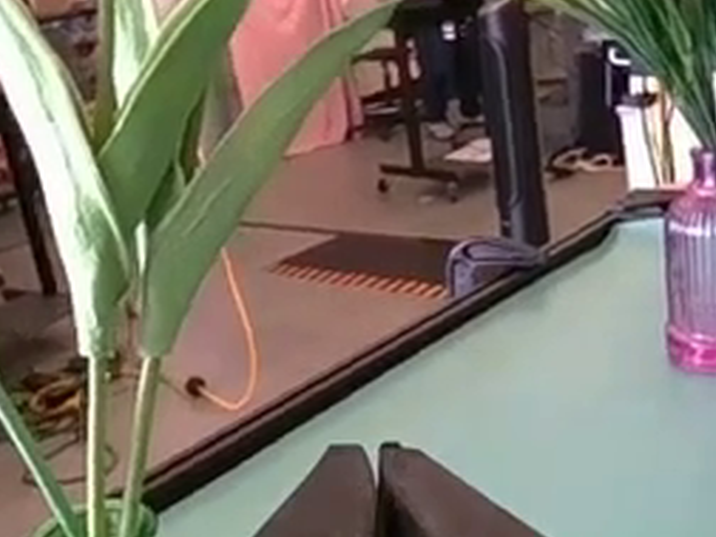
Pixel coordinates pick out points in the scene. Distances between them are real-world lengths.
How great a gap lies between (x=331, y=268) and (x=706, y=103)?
3.272 m

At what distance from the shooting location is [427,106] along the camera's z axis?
5193mm

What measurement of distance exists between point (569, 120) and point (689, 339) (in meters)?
3.672

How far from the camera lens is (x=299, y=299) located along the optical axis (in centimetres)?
348.3

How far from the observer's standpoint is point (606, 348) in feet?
1.973

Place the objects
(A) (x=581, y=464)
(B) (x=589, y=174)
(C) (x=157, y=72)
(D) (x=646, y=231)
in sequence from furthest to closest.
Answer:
(B) (x=589, y=174), (D) (x=646, y=231), (A) (x=581, y=464), (C) (x=157, y=72)

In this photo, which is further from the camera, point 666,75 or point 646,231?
point 646,231

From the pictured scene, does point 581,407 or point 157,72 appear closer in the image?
point 157,72

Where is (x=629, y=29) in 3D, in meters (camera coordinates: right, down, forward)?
(0.145, -0.128, 0.515)

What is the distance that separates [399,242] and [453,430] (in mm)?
3452

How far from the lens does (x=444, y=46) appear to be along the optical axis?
497.5 centimetres

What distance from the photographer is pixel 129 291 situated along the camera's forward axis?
0.224 m

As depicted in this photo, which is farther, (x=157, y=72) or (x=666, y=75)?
(x=666, y=75)

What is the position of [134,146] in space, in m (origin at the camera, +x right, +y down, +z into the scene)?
(-0.052, -0.028, 0.214)

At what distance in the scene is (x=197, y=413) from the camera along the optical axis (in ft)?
8.764

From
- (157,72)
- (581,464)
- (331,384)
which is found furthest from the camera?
(331,384)

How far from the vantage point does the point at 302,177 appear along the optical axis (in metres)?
5.501

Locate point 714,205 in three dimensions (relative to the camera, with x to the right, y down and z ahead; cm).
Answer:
(19.8, -3.4, 53.1)

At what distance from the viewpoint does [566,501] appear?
444mm

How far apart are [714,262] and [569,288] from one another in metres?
0.185

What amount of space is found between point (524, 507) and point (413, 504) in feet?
1.233

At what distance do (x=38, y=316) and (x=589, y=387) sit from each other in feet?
10.548

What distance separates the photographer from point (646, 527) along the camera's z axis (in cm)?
41.5
